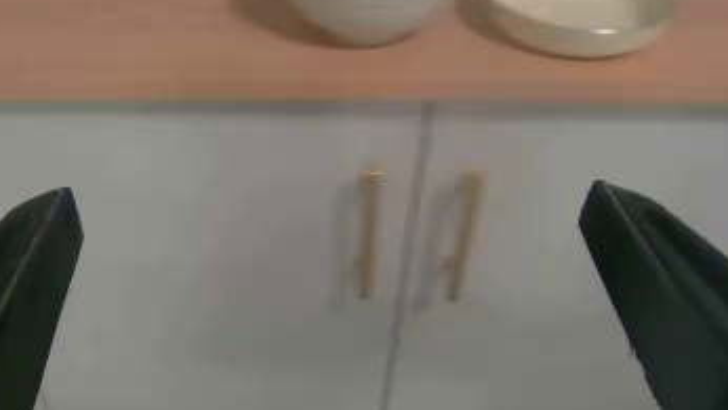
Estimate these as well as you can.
Locate the shallow dish and estimate the distance from the camera (cm). If it isn't there, say "N/A".
=> (579, 5), 60.2 centimeters
Which is at a greater distance from the camera, the cabinet doors located at (413, 303) or the surface at (308, 11)? If it isn't there, say "N/A".
=> The cabinet doors located at (413, 303).
Can you see the can?
=> No.
